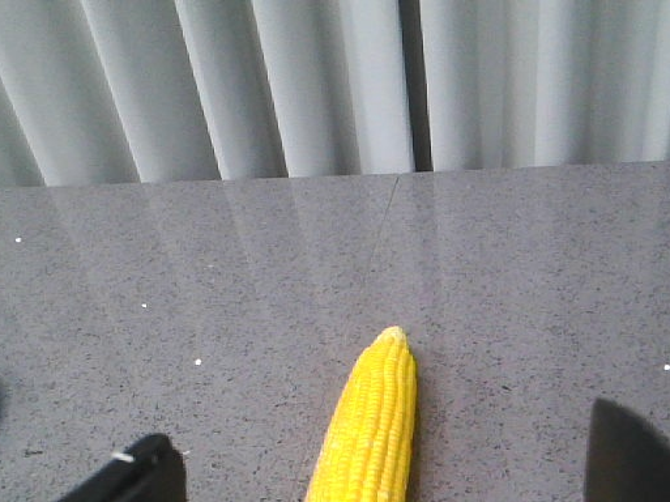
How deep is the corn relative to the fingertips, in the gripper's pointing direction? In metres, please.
0.188 m.

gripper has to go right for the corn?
Nope.

